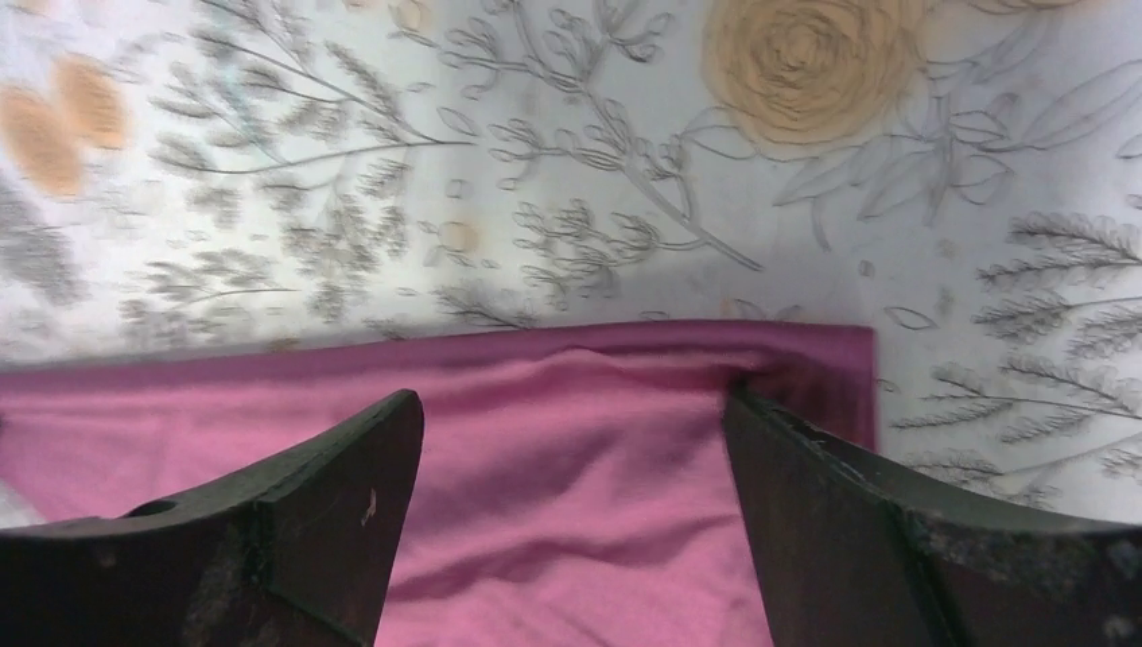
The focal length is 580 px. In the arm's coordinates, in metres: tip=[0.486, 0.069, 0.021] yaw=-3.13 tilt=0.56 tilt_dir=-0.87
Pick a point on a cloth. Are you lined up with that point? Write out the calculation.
Cloth: at (573, 542)
Going straight down, the gripper lands at: (592, 375)
Error right in the picture ≈ -0.006 m
Error up in the picture ≈ -0.063 m
Picture right, in the arm's axes = (cos(yaw), sin(yaw)) = (cos(-3.13), sin(-3.13)) = (-1.000, -0.012)
Picture up, in the arm's axes = (-sin(yaw), cos(yaw)) = (0.012, -1.000)
Move = error right × picture right + error up × picture up = -0.006 × (-1.000, -0.012) + (-0.063) × (0.012, -1.000) = (0.005, 0.063) m
New position = tip + move = (0.486, 0.069) + (0.005, 0.063) = (0.491, 0.132) m
Length of the move = √(0.005² + 0.063²) = 0.063 m
Lined up (within 0.02 m)? 0.063 ≥ 0.02, so no
